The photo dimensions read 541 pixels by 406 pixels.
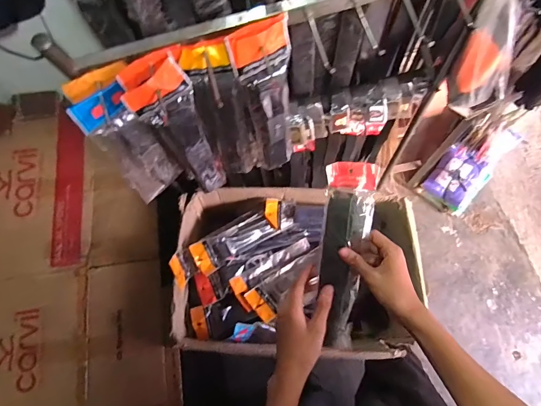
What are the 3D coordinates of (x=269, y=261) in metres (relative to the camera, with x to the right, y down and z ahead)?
(0.000, 0.145, 0.889)

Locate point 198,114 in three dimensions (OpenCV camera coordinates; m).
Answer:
(-0.110, -0.137, 0.565)

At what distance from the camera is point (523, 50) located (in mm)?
762

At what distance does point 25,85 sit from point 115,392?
2.670ft

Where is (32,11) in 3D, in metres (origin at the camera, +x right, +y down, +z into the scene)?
(-0.498, -0.404, 0.805)

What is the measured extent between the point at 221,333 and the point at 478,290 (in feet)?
3.799

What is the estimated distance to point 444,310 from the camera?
1.410m

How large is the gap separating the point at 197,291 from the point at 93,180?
0.406 meters

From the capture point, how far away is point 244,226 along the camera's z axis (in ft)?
2.858

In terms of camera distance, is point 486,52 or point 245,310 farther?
point 245,310

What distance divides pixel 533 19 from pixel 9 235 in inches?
50.42

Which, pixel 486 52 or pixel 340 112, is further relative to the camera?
pixel 340 112

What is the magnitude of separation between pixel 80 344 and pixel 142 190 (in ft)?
1.433

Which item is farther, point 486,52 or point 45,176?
point 45,176

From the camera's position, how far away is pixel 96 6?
1.624 feet

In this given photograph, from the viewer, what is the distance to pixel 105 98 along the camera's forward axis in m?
0.477

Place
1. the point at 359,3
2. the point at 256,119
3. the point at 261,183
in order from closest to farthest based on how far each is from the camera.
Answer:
the point at 359,3, the point at 256,119, the point at 261,183

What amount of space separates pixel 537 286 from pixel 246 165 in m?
1.438

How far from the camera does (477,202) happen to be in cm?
153.9

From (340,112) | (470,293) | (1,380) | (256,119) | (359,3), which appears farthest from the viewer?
(470,293)

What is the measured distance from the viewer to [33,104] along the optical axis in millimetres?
1007

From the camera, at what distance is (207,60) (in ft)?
1.559

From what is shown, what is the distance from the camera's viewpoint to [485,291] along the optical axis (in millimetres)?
1434
